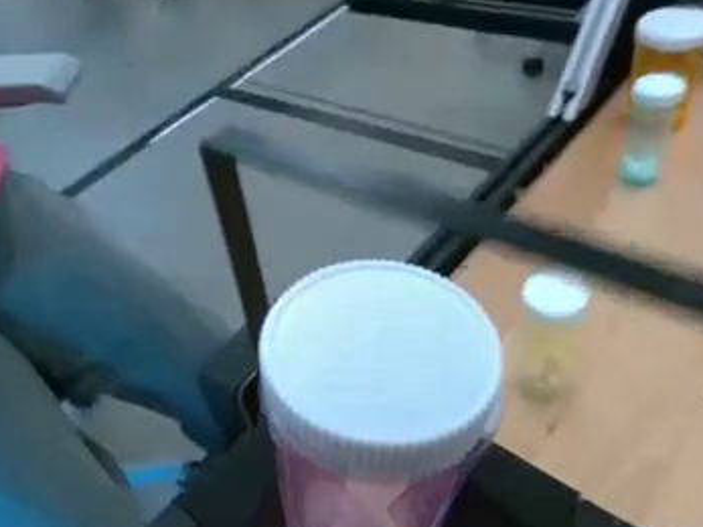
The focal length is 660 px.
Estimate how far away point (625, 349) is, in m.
0.33
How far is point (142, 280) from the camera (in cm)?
80.3
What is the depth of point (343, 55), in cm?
229.1
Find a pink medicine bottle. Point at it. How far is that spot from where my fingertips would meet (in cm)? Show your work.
Where the fingertips would meet: pixel (364, 447), depth: about 10.9 cm
Pink medicine bottle: pixel (379, 457), depth: about 6.8 cm
Forward = object depth - fingertip depth = 6.8 - 10.9 = -4.1 cm
Right of the fingertips: about -0.2 cm
Down from the fingertips: about -0.6 cm
Total distance = sqrt(forward^2 + right^2 + down^2) = sqrt((-4.1)^2 + (-0.2)^2 + (-0.6)^2) = 4.1 cm
